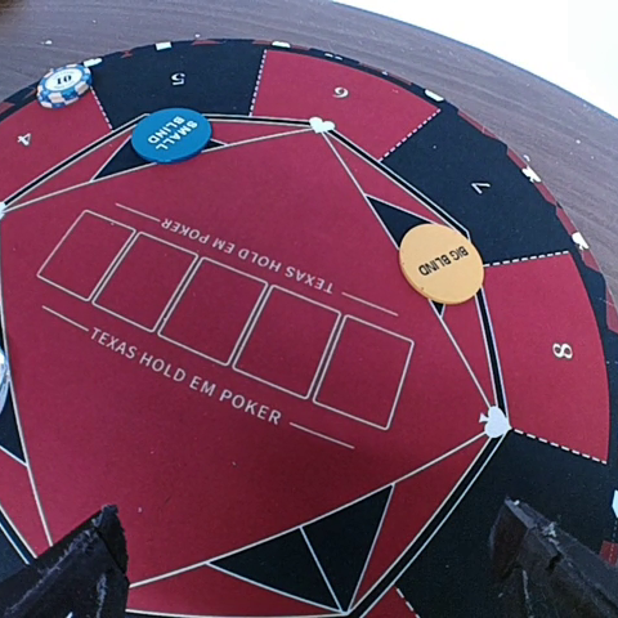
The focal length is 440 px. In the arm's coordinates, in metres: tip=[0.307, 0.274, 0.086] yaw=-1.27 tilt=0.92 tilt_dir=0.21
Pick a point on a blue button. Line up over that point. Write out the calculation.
Blue button: at (173, 135)
Where the gripper would land: (291, 533)
Offset right in the image ≈ -0.072 m
Offset up in the image ≈ 0.208 m
Image right, in the arm's axes = (cos(yaw), sin(yaw)) = (cos(-1.27), sin(-1.27)) = (0.296, -0.955)
Image up, in the arm's axes = (-sin(yaw), cos(yaw)) = (0.955, 0.296)
Move = offset right * image right + offset up * image up = -0.072 * (0.296, -0.955) + 0.208 * (0.955, 0.296) = (0.177, 0.130) m
Goal = tip + move = (0.307, 0.274) + (0.177, 0.130) = (0.484, 0.404) m
Distance to move = sqrt(0.177^2 + 0.130^2) = 0.220 m
Lined up already (within 0.02 m)? 0.220 >= 0.02, so no
